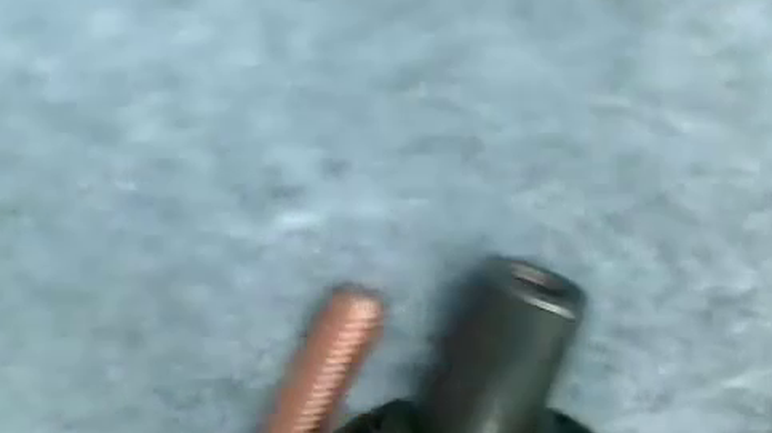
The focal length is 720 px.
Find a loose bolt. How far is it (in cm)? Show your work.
Position in the image: (309, 382)
Edges: (276, 386), (338, 416)
Size in the image = sqrt((338 - 276)^2 + (416 - 386)^2) = 69 px
Physical size ≈ 1.1 cm
Depth = focal length * physical size / size in the image = 720 * 1.1 / 69 = 11.5 cm
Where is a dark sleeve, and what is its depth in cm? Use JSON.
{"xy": [496, 358], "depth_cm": 10.1}
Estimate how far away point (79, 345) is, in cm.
11.5
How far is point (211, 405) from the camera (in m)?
0.12
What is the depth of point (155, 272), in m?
0.11
